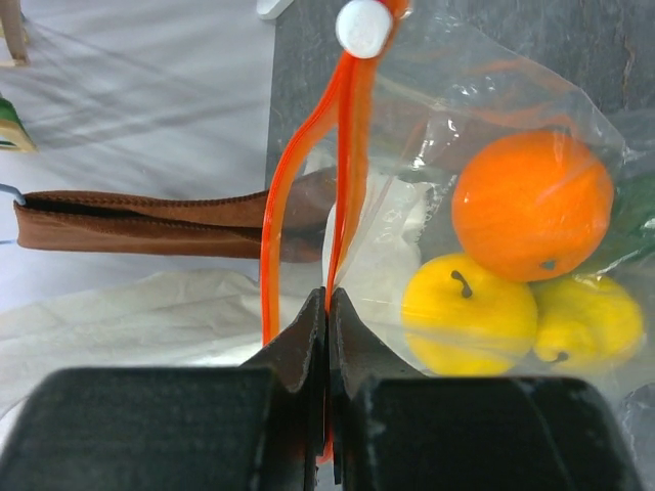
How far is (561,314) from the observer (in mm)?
245

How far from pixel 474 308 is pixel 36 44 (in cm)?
62.4

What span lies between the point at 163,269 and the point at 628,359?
59.3cm

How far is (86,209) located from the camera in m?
0.260

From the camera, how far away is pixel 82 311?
19.04 inches

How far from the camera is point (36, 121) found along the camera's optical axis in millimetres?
528

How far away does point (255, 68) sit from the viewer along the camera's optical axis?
2.232 ft

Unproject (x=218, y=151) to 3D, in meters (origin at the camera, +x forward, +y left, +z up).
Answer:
(0.669, 0.192, 0.159)

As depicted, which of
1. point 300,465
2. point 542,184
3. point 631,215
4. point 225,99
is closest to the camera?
point 300,465

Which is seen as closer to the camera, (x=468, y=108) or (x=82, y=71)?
(x=468, y=108)

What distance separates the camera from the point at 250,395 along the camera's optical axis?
0.109 feet

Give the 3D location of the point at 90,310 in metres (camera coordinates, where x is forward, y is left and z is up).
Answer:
(0.488, 0.298, -0.078)

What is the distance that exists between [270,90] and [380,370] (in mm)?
694

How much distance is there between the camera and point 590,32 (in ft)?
0.977

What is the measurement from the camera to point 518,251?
213mm

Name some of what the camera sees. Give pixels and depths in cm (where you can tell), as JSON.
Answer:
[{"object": "zip-top bag", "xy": [481, 92], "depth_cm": 31.7}, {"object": "zipper", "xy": [343, 153]}]

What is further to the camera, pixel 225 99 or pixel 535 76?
pixel 225 99

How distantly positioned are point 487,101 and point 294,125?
0.374 m
